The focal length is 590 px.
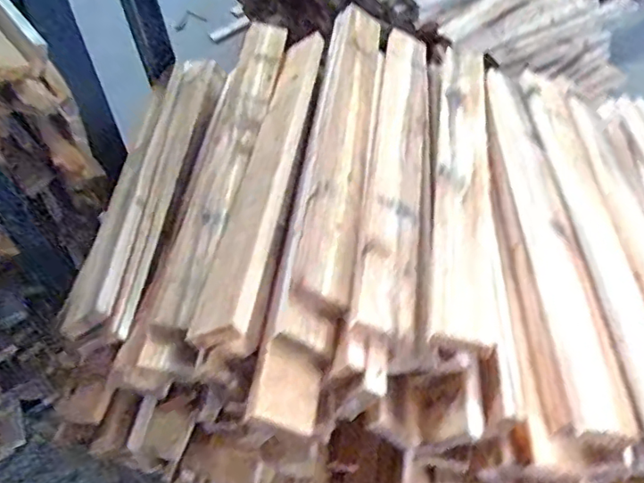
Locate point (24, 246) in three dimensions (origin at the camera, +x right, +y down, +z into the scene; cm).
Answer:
(-40.0, 0.7, 79.7)

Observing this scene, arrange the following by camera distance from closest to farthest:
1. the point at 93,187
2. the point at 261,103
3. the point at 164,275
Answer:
1. the point at 164,275
2. the point at 261,103
3. the point at 93,187

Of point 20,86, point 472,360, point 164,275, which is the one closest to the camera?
point 472,360

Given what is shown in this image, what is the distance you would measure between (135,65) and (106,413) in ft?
1.731

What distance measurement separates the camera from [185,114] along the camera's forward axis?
2.499ft

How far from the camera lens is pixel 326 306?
0.494m

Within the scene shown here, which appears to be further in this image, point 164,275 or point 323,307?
point 164,275

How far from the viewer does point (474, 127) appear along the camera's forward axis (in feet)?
2.315

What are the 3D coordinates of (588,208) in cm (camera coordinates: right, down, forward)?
(29.6, -3.7, 66.0)

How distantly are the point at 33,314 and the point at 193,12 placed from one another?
5.450ft

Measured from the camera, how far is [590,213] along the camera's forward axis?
2.154 ft

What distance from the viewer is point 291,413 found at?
17.68 inches

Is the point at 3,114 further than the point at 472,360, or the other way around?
the point at 3,114

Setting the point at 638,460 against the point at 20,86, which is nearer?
the point at 638,460

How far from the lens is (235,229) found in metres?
0.561

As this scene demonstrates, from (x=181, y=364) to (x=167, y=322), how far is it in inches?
1.57

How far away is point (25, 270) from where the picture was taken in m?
0.818

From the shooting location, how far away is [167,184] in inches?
25.10

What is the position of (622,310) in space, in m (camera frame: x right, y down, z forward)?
(0.291, 0.067, 0.577)

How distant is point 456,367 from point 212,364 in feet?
0.658

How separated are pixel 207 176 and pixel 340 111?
18.0 cm

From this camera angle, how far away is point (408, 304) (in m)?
0.504

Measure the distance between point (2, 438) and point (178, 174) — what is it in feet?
1.999
